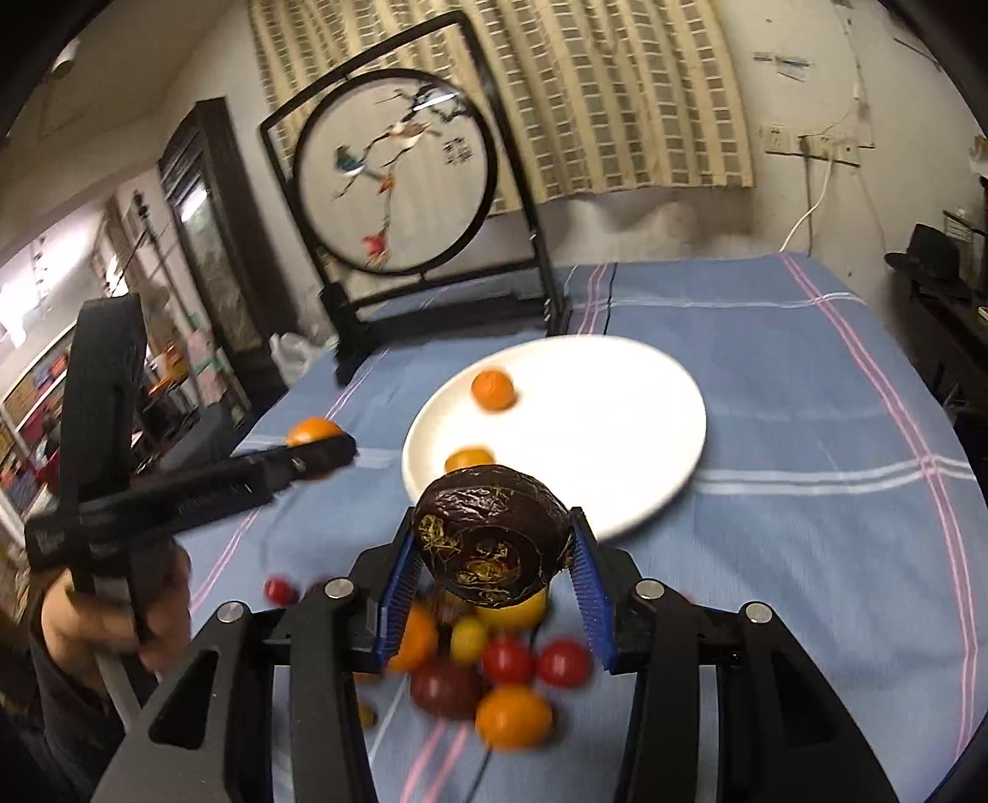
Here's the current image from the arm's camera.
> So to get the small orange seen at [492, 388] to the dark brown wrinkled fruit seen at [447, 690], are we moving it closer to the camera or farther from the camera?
closer
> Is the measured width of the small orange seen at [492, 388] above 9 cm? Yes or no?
no
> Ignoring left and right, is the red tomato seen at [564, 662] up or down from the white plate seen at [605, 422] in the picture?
down
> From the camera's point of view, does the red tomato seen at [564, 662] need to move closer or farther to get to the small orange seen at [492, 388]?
farther
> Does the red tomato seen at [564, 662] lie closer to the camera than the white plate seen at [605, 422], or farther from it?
closer
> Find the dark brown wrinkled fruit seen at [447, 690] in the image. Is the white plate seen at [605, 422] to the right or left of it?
right
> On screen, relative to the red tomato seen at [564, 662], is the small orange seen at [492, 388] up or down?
up
